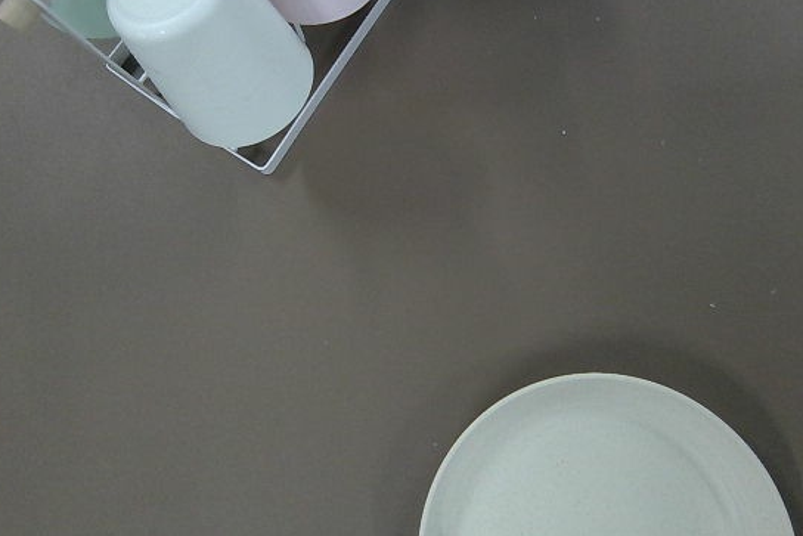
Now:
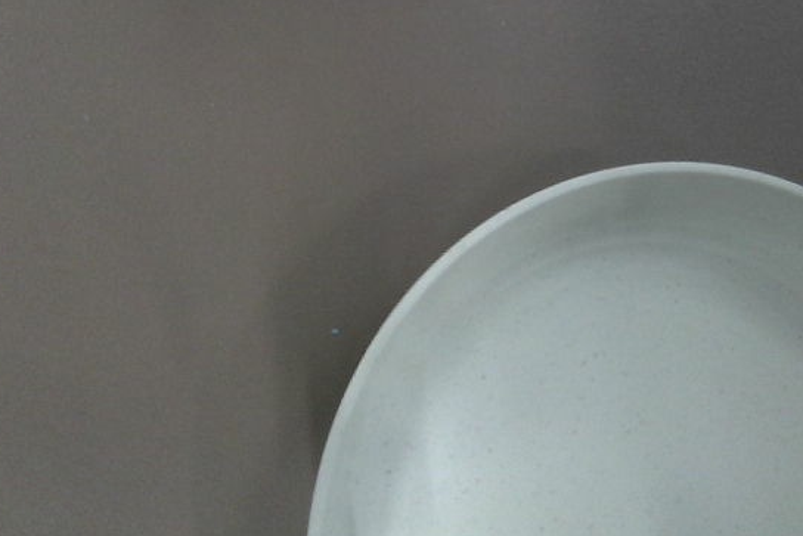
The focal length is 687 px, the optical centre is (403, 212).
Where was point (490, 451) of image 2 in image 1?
[511, 505]
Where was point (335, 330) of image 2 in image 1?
[437, 442]
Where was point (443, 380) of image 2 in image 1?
[486, 470]
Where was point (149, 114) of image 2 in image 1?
[351, 338]
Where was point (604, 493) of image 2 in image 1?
[569, 531]
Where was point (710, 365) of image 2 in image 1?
[630, 469]
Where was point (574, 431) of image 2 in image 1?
[554, 499]
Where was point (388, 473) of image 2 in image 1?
[460, 512]
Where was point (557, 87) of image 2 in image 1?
[550, 318]
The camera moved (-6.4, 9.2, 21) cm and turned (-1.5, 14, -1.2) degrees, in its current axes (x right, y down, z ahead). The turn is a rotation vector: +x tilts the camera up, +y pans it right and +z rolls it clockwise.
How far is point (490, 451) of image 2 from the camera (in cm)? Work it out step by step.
In image 1: (511, 505)
Lens distortion: small
With the camera's turn undone = (511, 505) rotated by (1.5, -14, 1.2) degrees = (336, 482)
Disparity in x = 336 - 490 = -154 px
Pixels from centre = 336 - 403 = -67 px
Depth = (focal length * move right - pixels from centre * move ahead) / disparity = (687 * (-6.4) - (-67) * 21) / (-154) = (-4396.8 - (-1407)) / (-154) = -2989.8 / (-154) = 19.4 cm
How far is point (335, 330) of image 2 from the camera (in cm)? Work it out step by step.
In image 1: (437, 442)
Lens distortion: small
With the camera's turn undone = (437, 442) rotated by (1.5, -14, 1.2) degrees = (263, 425)
Disparity in y = 425 - 330 = 95 px
Pixels from centre = 425 - 212 = 213 px
Depth = (focal length * move down - pixels from centre * move ahead) / disparity = (687 * 9.2 - 213 * 21) / 95 = (6320.4 - 4473) / 95 = 1847.4 / 95 = 19.4 cm
